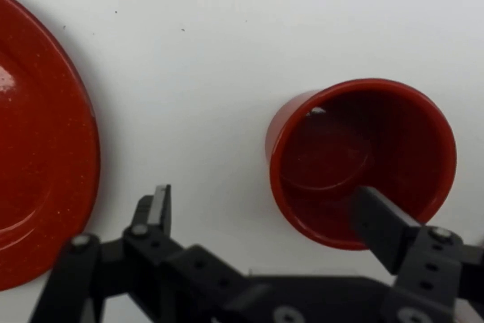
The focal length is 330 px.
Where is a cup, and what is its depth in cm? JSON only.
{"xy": [359, 133], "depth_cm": 25.5}
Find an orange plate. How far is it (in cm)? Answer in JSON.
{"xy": [2, 202], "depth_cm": 29.3}
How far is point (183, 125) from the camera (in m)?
0.267
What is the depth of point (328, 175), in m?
0.264
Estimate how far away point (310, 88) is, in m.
0.253
